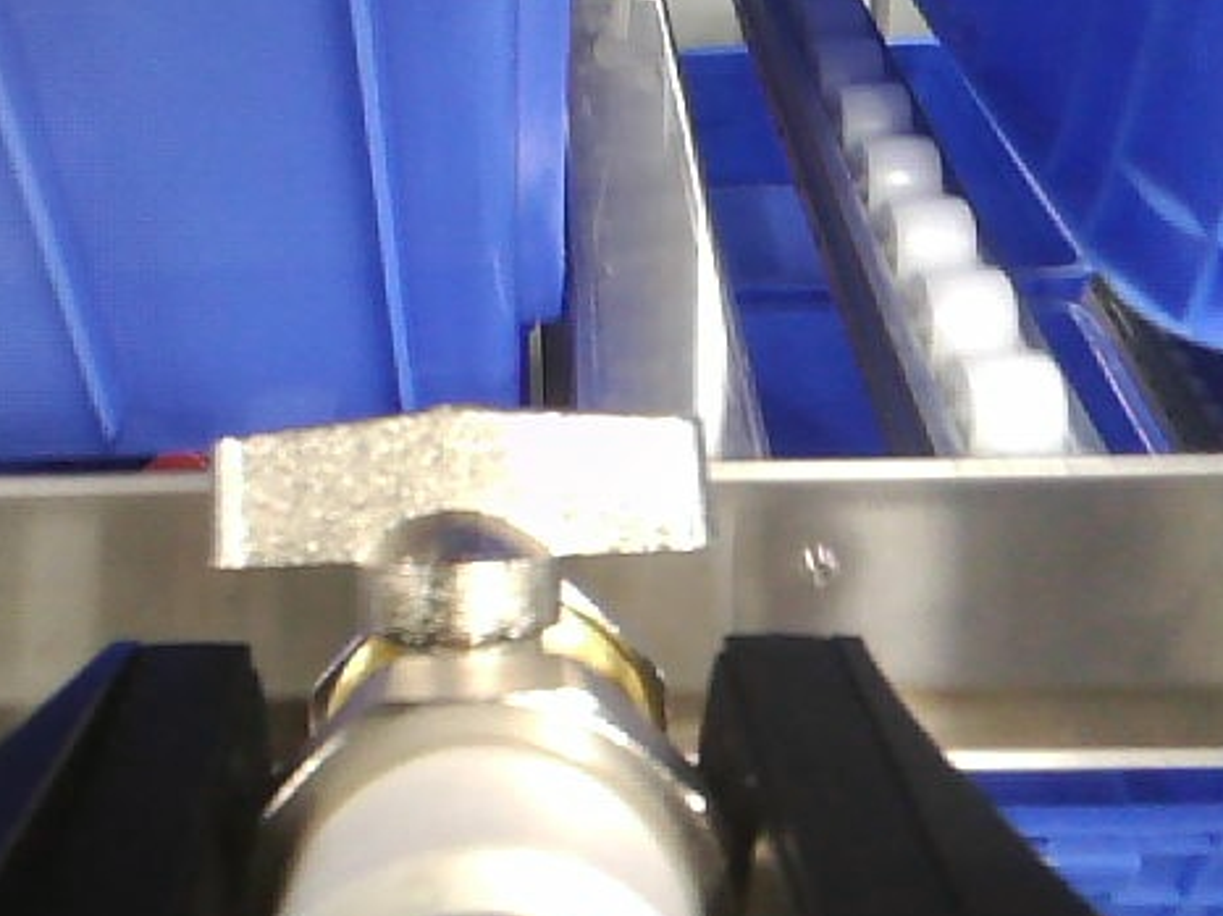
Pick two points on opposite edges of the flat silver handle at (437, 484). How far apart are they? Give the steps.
Physical size ≈ 5.2 cm
Edges: (213, 494), (704, 474)
Size in pixels = √((704 - 213)² + (494 - 474)²) = 491 px
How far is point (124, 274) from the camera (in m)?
0.268
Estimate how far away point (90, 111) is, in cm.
24.3
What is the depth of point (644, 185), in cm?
32.8
